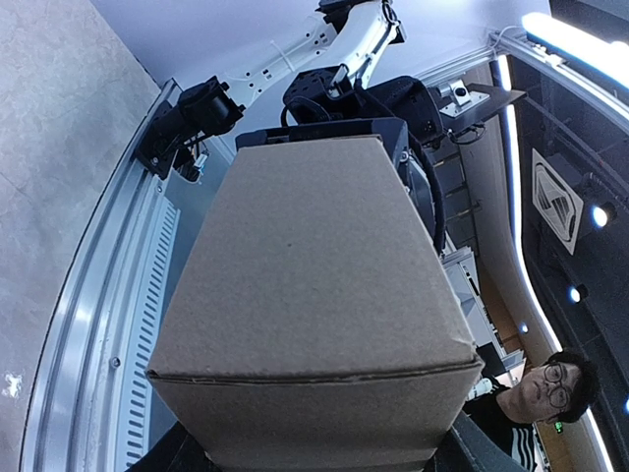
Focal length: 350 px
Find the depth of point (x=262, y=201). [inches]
3.8 inches
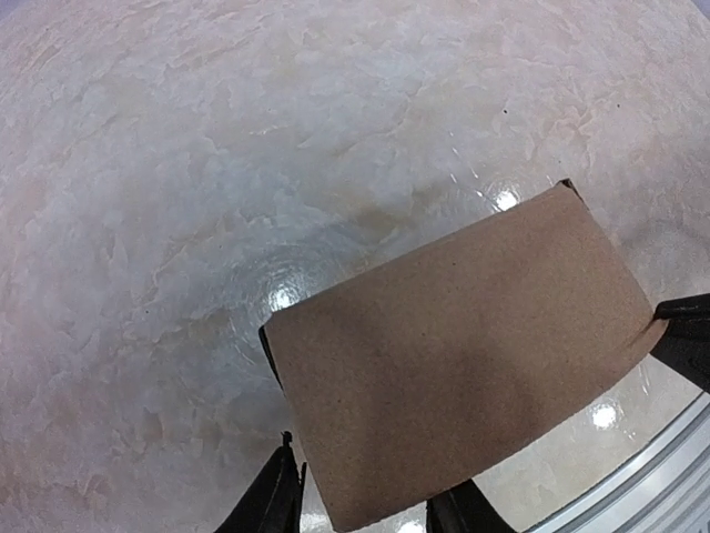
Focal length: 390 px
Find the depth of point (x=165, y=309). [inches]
8.2 inches
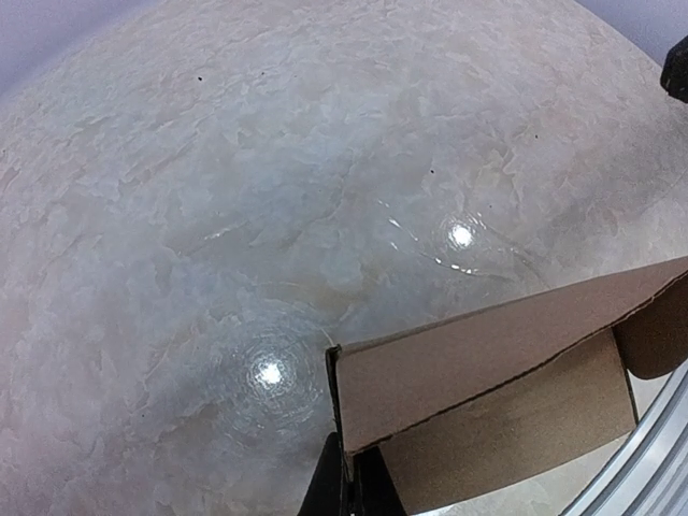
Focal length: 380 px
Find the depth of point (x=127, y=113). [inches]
12.2 inches
